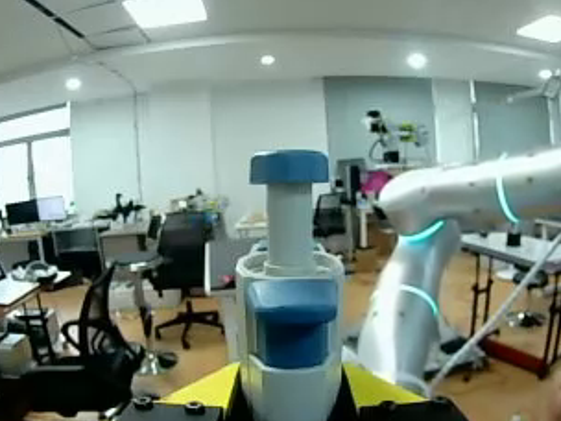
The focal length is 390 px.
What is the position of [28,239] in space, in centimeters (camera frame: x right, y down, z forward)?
(-348.1, 37.2, 460.7)

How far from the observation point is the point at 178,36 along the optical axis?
11.491ft

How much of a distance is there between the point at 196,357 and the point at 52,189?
4.036 m

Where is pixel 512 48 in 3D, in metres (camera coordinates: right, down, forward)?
(2.739, -1.948, 3.798)

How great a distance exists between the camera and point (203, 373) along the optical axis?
237.6 cm

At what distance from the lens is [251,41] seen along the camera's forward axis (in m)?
3.646

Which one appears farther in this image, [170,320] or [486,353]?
[170,320]

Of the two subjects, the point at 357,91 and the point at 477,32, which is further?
the point at 357,91

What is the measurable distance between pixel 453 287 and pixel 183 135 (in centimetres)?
383.4

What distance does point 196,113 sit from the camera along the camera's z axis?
5.118 m

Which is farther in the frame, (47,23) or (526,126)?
(526,126)

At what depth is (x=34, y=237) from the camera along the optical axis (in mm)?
4625

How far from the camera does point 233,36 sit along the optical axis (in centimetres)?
355.3

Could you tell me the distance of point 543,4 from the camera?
99.38 inches

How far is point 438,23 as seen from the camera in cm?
338.6

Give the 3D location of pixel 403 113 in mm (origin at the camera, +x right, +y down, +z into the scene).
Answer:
(1773, -1413, 5384)

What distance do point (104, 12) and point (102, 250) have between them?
2389 millimetres

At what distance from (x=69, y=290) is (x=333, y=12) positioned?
426.4 cm

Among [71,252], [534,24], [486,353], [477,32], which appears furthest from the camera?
[71,252]

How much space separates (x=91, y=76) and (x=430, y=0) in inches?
143.62

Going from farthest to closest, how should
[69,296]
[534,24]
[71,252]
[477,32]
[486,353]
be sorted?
[71,252]
[69,296]
[477,32]
[534,24]
[486,353]

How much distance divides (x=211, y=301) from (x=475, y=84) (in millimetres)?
5022

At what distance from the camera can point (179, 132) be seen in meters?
5.121
